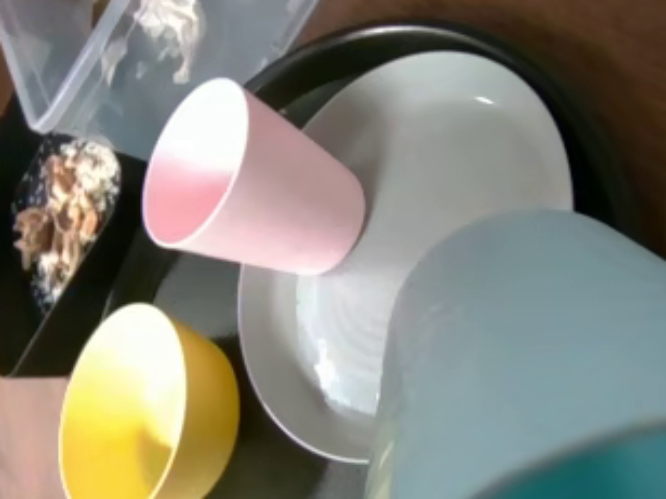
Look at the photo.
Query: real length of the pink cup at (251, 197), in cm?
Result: 10.2 centimetres
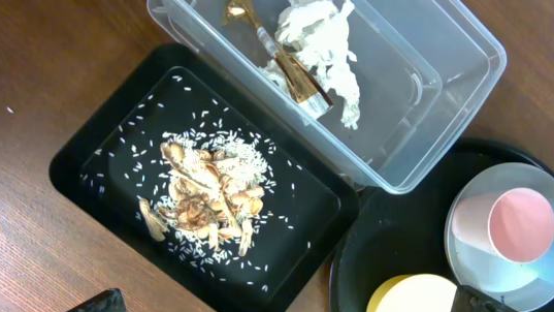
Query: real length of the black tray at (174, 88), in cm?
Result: 28.0 centimetres
